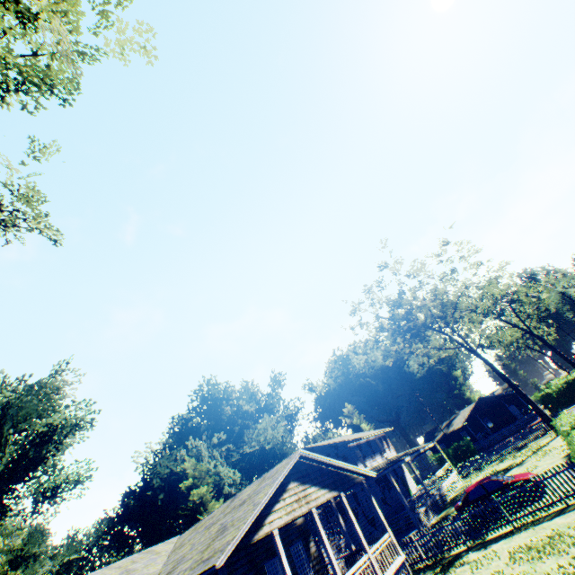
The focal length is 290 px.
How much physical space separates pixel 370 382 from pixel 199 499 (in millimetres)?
56159

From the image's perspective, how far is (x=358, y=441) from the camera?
32.5 meters

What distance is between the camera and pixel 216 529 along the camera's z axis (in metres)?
11.7

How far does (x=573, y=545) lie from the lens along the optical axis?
947 cm

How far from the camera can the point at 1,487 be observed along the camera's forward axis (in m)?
27.8

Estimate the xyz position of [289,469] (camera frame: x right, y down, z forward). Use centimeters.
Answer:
(10, 836, 1321)

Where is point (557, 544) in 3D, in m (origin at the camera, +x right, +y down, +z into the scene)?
(9.55, 9.08, 10.17)

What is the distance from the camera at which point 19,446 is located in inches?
1176

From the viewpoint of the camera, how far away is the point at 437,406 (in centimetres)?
7688

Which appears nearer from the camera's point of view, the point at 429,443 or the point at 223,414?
the point at 429,443

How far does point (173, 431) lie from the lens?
46.1 metres

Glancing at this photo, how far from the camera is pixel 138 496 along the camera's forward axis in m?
41.4

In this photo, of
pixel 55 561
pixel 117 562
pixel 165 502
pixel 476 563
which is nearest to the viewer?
pixel 476 563

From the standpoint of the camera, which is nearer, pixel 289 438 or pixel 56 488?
pixel 56 488

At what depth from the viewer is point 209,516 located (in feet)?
51.0

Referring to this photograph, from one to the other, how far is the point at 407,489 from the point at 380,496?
659 cm

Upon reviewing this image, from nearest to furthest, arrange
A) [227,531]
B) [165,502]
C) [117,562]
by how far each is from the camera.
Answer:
[227,531], [117,562], [165,502]

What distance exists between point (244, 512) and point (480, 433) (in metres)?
56.7

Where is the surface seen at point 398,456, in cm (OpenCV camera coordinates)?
(1170, 1787, 3033)

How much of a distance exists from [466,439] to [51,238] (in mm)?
59376

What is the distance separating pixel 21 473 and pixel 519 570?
42.4m

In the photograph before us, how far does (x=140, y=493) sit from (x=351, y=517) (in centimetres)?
3911

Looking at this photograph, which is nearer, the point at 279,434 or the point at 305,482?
the point at 305,482
